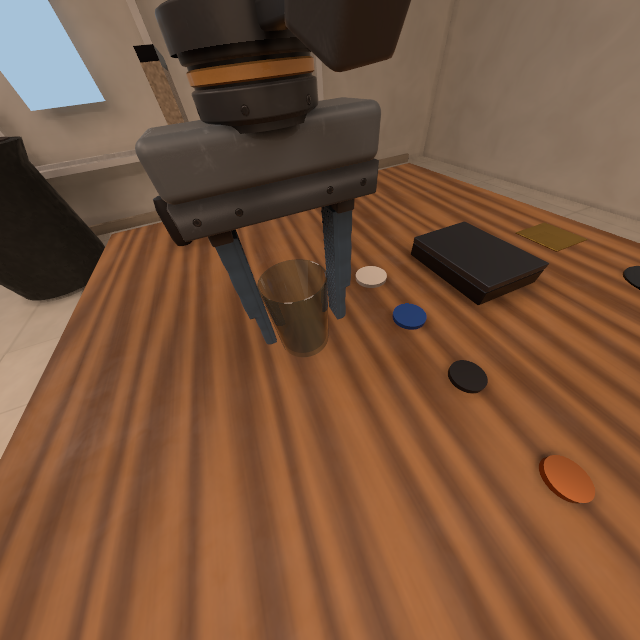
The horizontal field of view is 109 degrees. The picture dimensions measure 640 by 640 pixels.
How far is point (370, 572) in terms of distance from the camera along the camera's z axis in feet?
0.633

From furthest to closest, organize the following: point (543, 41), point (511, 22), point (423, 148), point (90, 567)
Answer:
point (423, 148)
point (511, 22)
point (543, 41)
point (90, 567)

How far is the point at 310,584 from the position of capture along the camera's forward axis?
0.191 metres

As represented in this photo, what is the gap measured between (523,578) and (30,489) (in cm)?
49.9

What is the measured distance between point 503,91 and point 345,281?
3.700 meters

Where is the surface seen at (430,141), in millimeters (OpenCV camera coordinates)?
(1624, -2623, 3328)

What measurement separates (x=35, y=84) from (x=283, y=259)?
3.042 metres

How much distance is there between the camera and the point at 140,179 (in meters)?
2.483

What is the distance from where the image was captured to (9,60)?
168.5 cm

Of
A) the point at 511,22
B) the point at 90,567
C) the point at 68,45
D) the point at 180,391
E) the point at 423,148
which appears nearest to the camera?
the point at 90,567

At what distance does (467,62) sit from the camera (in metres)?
2.571

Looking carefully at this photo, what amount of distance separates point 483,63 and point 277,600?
4155 mm

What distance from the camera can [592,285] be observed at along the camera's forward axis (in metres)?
0.389

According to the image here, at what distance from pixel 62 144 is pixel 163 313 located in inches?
123.98

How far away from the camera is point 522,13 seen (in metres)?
2.054

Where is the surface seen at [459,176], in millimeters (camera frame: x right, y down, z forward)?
(1746, -1796, 2835)

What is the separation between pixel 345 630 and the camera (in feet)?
0.572

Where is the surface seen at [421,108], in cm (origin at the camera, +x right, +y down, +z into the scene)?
(138.1, -287.7, 308.1)

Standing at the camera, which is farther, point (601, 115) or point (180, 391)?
point (601, 115)

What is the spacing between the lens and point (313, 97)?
11.2 cm

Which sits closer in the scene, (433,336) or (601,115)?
(433,336)

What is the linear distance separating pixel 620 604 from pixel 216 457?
1.191 feet
